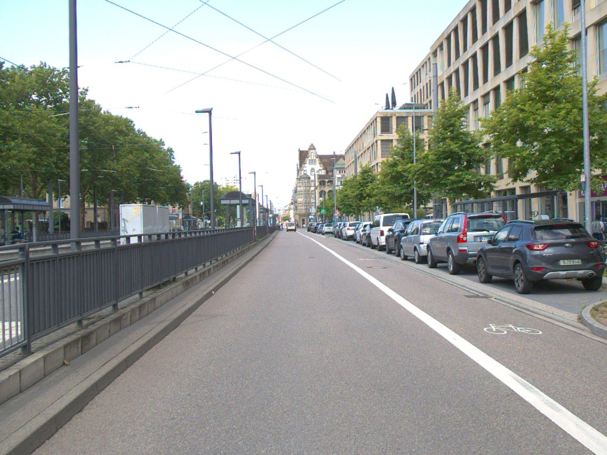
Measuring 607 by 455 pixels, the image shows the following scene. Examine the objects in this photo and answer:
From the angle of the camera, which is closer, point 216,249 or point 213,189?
point 216,249

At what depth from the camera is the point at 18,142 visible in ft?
172

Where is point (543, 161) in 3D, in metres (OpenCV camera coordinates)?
(8.47, -2.23, 22.41)

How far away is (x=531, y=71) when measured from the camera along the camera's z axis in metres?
21.8

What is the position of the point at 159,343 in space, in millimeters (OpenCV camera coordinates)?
(-1720, 1315, 7780)

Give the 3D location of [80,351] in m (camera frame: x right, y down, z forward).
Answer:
(-2.22, 1.18, 6.53)

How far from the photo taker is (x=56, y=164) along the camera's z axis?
6283cm

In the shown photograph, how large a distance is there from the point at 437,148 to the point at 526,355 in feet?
100

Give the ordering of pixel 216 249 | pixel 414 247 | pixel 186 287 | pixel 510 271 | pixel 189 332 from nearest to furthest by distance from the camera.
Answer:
pixel 189 332 < pixel 186 287 < pixel 510 271 < pixel 216 249 < pixel 414 247

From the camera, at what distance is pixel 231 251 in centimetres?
2425

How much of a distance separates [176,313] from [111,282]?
1.40 meters

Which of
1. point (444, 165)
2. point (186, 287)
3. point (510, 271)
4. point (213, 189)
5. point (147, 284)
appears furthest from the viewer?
point (444, 165)

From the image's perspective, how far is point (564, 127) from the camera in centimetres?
2118

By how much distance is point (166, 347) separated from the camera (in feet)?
24.4

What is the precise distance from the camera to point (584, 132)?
2071 centimetres

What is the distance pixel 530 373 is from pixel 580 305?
6.44 meters

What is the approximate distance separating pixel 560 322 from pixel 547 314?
87 cm

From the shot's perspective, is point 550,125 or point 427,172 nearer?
point 550,125

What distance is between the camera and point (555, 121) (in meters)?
21.1

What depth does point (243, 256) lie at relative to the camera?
27933 mm

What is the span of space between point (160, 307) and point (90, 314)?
2.64 meters

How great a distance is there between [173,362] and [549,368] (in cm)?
384

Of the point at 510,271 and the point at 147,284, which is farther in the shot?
the point at 510,271
